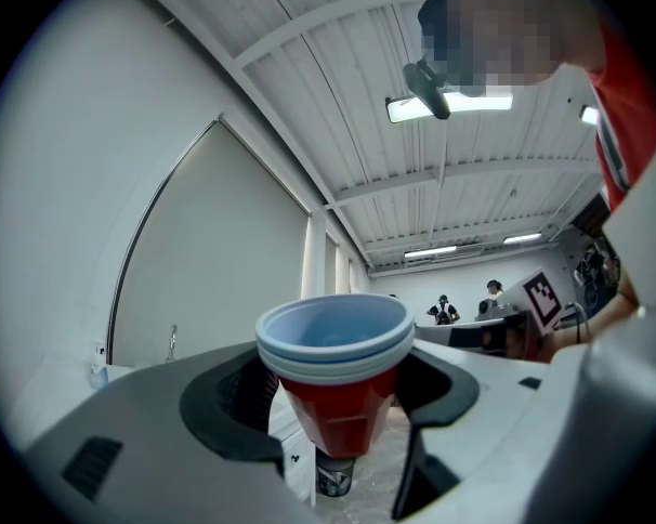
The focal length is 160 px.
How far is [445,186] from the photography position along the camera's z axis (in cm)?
200.2

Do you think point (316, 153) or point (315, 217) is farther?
point (315, 217)

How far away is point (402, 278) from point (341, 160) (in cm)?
359.8

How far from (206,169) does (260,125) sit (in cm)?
72.2

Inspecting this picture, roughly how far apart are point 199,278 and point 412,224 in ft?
10.985

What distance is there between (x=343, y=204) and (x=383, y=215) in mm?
959

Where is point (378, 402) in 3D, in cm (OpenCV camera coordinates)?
(2.9, 8.3, 7.7)

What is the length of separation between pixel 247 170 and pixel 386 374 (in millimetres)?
1678

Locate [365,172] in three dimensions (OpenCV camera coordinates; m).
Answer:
(0.482, -1.167, 1.940)

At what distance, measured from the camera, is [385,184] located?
6.469 ft

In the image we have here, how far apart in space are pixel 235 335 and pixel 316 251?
1.306 metres

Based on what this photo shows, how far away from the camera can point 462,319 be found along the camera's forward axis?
3324 mm

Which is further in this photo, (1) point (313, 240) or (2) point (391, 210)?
(2) point (391, 210)

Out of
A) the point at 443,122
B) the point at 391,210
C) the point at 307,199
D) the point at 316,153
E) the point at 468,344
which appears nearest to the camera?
the point at 468,344

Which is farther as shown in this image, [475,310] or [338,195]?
[475,310]

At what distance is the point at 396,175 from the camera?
1.952 metres

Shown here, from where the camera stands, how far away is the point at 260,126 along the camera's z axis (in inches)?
46.92

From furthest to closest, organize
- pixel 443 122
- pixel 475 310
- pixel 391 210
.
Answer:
pixel 475 310
pixel 391 210
pixel 443 122

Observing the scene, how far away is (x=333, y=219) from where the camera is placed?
2.618 m

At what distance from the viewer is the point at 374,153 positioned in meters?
1.673

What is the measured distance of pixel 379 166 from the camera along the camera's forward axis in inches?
72.60

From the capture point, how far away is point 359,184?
84.63 inches

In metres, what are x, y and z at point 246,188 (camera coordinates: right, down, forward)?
(-0.707, -0.628, 1.261)
